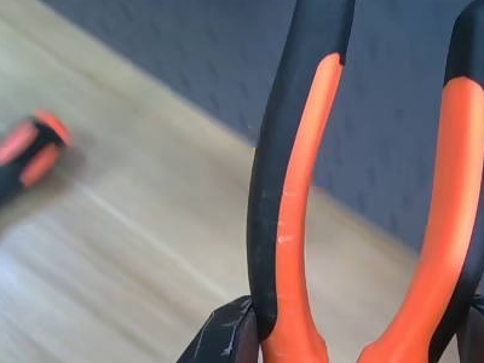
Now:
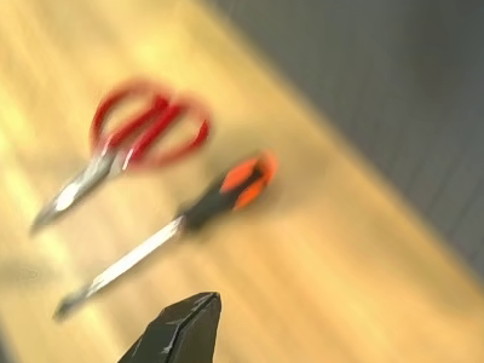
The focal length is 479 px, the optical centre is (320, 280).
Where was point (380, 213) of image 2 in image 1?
[212, 156]
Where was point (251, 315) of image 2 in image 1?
[73, 315]
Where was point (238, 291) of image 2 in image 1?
[51, 289]
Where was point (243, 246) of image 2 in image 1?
[47, 231]
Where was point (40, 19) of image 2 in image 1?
out of view
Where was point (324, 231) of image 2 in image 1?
[149, 191]
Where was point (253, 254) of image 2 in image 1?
[62, 239]
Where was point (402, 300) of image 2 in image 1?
hidden
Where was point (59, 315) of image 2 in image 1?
out of view
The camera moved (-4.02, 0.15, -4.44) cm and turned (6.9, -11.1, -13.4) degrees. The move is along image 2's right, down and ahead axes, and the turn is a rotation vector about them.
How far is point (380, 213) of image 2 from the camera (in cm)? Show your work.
Match in image 1: (212, 156)
Lens distortion: small
Corrected for the turn = (212, 156) rotated by (-6.9, 11.1, 13.4) degrees = (331, 207)
Shift in x = 331 − 380 = -49 px
Pixels from centre = 331 − 320 = 11 px
Depth = (focal length × move right − pixels from centre × move ahead) ÷ shift = (479 × (-4.02) − 11 × (-4.44)) ÷ (-49) = (-1925.58 − (-48.84)) ÷ (-49) = -1876.74 ÷ (-49) = 38.3 cm
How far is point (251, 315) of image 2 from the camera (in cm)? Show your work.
Match in image 1: (73, 315)
Lens distortion: small
Corrected for the turn = (73, 315) rotated by (-6.9, 11.1, 13.4) degrees = (171, 324)
Shift in x = 171 − 251 = -80 px
Pixels from centre = 171 − 320 = -149 px
Depth = (focal length × move right − pixels from centre × move ahead) ÷ shift = (479 × (-4.02) − (-149) × (-4.44)) ÷ (-80) = (-1925.58 − 661.56) ÷ (-80) = -2587.14 ÷ (-80) = 32.3 cm
